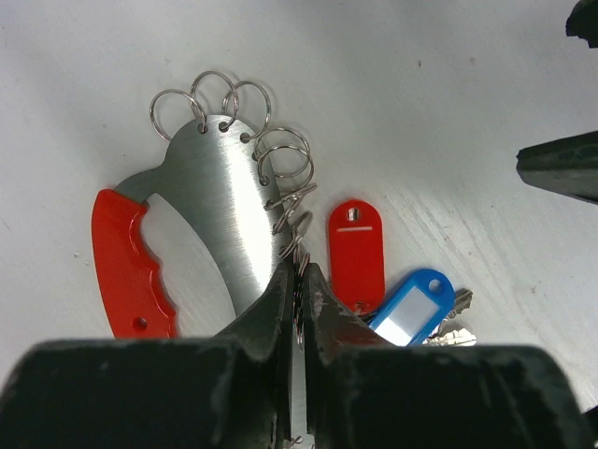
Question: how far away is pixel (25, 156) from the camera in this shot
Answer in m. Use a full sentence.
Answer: Relative to the camera, pixel (25, 156) sits at a depth of 0.152m.

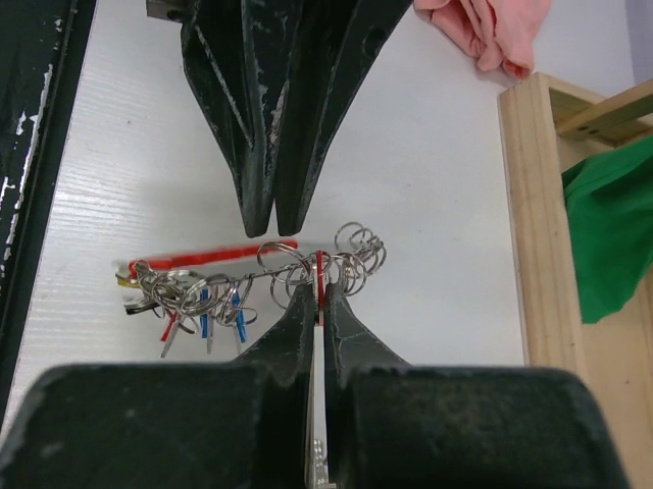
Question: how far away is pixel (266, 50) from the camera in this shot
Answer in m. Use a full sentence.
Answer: Relative to the camera, pixel (266, 50) sits at a depth of 0.115m.

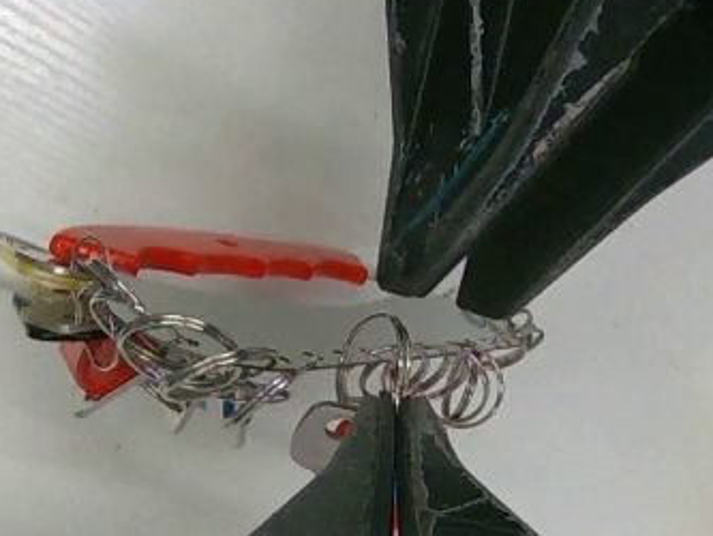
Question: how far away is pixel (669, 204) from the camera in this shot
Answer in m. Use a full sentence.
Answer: Relative to the camera, pixel (669, 204) sits at a depth of 0.368m.

